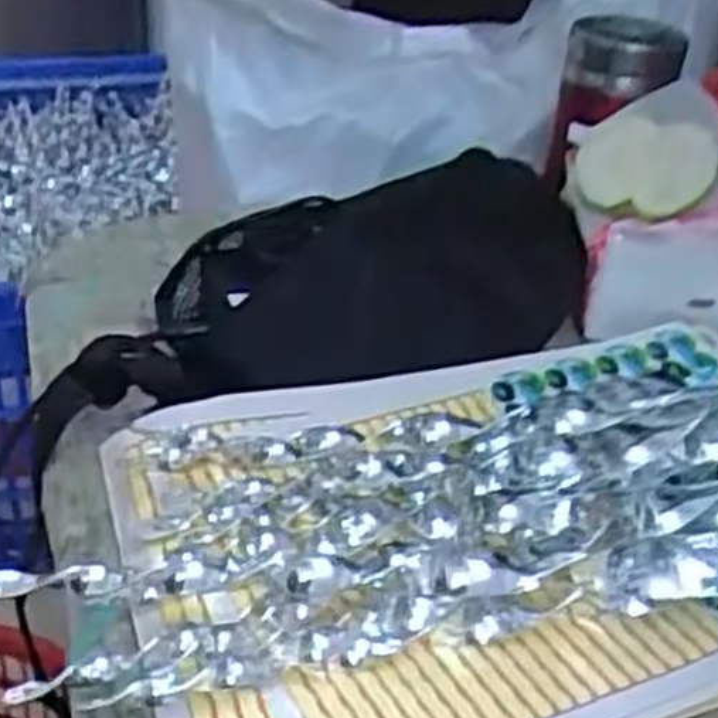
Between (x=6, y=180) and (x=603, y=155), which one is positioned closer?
(x=603, y=155)

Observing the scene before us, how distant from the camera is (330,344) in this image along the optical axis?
1.878ft

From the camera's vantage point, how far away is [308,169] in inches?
33.32

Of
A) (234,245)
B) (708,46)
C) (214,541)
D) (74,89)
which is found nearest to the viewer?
(214,541)

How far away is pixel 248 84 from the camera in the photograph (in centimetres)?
81.0

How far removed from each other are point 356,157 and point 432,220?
0.207 meters

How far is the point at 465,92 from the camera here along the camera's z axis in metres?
0.879

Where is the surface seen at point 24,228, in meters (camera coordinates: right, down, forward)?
(-0.424, -0.165, 1.382)

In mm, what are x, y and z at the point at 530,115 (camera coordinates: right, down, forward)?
(131, -187, 868)

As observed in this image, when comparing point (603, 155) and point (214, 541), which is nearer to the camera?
point (214, 541)

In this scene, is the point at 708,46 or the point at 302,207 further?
the point at 708,46

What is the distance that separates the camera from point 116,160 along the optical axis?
1568mm

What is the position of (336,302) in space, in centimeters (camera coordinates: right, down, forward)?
(-1.2, -2.9, 57.0)

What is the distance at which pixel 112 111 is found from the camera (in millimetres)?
1825

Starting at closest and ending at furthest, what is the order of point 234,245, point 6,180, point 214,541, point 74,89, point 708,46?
point 214,541 → point 234,245 → point 708,46 → point 6,180 → point 74,89

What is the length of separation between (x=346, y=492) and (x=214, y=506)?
58mm

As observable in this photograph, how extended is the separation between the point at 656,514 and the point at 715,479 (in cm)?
5.1

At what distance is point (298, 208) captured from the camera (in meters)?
0.639

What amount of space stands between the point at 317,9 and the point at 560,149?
23.8cm

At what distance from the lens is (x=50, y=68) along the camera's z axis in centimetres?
187.4

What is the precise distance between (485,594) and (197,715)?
11.9cm

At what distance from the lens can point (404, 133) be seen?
0.855 m

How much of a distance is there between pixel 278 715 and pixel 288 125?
0.524 m
